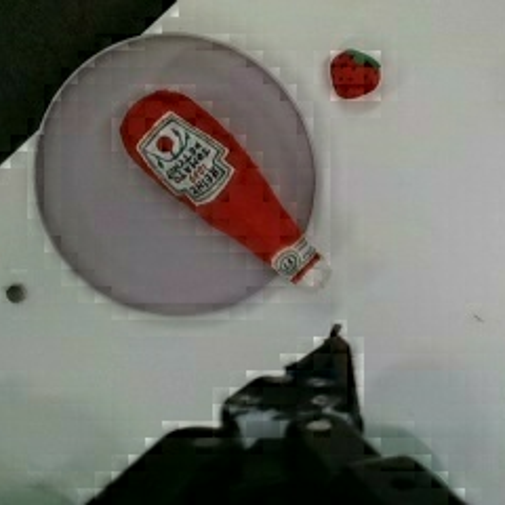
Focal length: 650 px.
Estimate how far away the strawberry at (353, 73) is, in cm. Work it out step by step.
Actual span ≈ 4.2 cm
Edges: (331, 73), (379, 73)
Span in the image = 379 − 331 = 48 px
Depth = focal length × actual span / span in the image = 650 × 4.2 / 48 = 56.9 cm
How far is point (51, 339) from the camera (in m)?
0.571
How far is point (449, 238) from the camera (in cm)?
59.1
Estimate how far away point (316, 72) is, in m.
0.569
